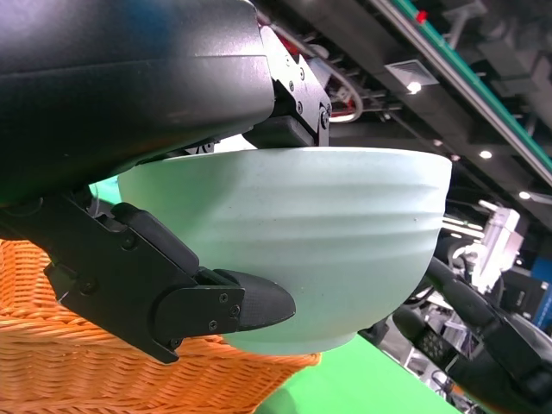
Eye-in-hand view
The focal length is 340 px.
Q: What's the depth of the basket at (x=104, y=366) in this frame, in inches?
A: 9.0
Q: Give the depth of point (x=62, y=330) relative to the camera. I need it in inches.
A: 7.7
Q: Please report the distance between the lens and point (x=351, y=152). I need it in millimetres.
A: 98
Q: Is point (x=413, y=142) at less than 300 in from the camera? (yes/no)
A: yes
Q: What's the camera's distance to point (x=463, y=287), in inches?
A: 12.8
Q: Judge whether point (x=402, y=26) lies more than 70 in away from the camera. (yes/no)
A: yes
